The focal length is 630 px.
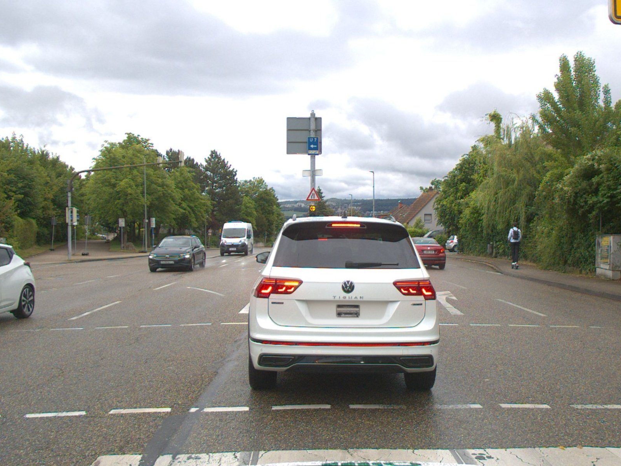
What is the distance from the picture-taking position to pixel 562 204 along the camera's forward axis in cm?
2113

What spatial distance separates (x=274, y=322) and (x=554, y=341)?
5.32m

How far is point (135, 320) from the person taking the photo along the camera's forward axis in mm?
11417

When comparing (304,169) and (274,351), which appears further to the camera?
(304,169)

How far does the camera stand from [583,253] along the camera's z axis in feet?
74.7

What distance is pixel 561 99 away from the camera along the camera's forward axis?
23.5m

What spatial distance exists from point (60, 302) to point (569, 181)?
50.9 ft

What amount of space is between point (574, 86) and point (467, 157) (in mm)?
25517

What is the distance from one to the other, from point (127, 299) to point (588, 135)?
17007 millimetres

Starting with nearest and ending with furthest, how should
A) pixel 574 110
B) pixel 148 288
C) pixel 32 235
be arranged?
pixel 148 288
pixel 574 110
pixel 32 235

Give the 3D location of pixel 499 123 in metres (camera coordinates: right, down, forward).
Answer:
(12.23, -6.76, 39.99)

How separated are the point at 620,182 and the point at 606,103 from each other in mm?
5404

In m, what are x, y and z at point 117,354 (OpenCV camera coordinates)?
(-2.51, 1.51, 8.29)

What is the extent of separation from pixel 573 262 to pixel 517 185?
9.03 m

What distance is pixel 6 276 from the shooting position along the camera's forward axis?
453 inches

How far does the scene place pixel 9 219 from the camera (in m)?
37.4

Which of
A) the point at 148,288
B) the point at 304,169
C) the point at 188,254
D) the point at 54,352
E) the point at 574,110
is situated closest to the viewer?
the point at 54,352

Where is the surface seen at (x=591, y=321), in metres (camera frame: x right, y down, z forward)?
(5.21, 1.56, 11.39)

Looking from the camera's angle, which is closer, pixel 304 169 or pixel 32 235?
pixel 304 169

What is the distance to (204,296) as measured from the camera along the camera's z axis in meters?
15.5

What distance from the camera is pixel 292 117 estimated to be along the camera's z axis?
1404 inches

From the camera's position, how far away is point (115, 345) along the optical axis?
894 cm

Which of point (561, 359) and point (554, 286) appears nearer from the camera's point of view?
point (561, 359)
